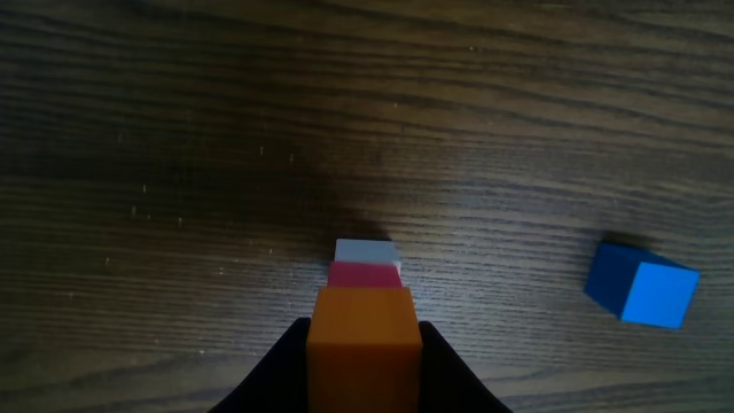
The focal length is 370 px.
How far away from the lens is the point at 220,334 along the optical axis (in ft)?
0.57

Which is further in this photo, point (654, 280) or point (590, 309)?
point (590, 309)

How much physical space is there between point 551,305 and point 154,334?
0.19 meters

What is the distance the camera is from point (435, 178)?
16.4cm

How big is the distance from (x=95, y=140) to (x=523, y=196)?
18.7 cm

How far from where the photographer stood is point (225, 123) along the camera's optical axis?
0.16 m

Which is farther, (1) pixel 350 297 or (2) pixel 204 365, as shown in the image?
(2) pixel 204 365

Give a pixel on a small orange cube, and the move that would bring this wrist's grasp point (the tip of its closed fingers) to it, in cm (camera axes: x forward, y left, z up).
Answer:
[364,356], offset (-1.7, -0.1, 0.4)

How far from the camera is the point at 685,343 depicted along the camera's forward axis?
18.4 centimetres

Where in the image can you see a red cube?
(365, 275)

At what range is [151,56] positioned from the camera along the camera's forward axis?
5.93 inches

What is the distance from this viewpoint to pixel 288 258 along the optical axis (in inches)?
6.65

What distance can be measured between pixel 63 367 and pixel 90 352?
1.5 centimetres

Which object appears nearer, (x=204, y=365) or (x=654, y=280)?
(x=654, y=280)

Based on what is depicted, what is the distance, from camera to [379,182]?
0.536 ft

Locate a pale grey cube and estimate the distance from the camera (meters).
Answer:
(364, 251), 0.152 meters

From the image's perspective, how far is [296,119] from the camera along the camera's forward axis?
0.16 m

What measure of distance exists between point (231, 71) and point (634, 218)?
19.1cm

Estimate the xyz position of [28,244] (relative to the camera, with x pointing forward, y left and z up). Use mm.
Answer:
(164, 148, -17)

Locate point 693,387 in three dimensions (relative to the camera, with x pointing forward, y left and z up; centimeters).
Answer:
(18.9, -17.0, -9.2)
